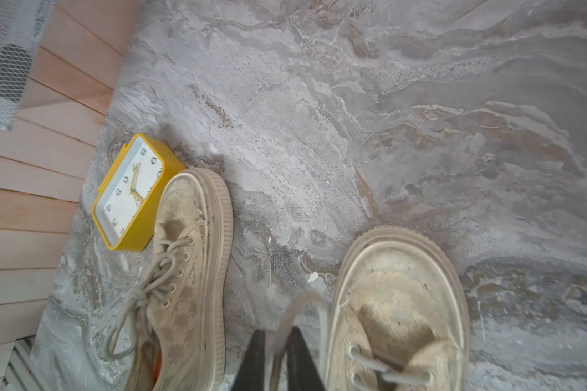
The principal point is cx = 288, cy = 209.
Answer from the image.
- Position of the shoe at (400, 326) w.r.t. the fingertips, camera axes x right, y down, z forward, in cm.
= (8.4, 2.7, 7.1)
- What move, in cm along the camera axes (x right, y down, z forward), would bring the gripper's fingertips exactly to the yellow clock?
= (-18.7, -10.4, 24.3)
